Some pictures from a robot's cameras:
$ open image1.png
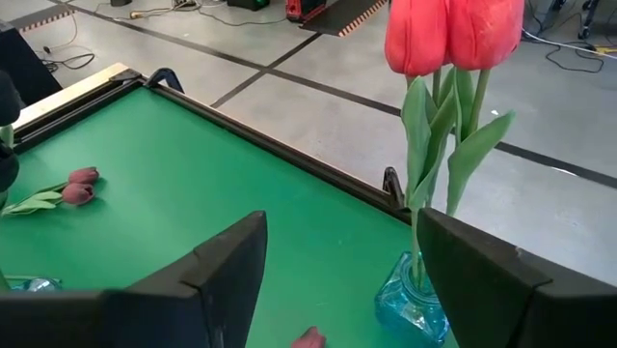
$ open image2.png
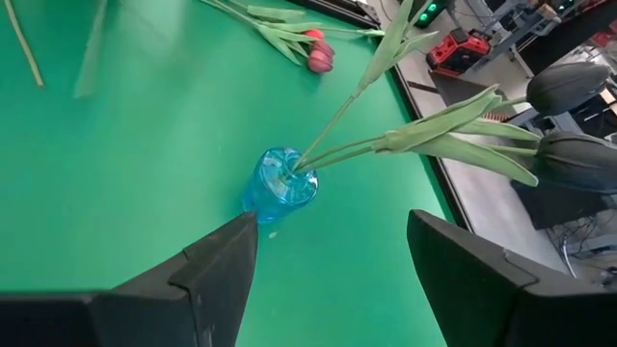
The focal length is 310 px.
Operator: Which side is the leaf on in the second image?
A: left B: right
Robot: B
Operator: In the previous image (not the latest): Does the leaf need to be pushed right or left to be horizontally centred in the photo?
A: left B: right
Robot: A
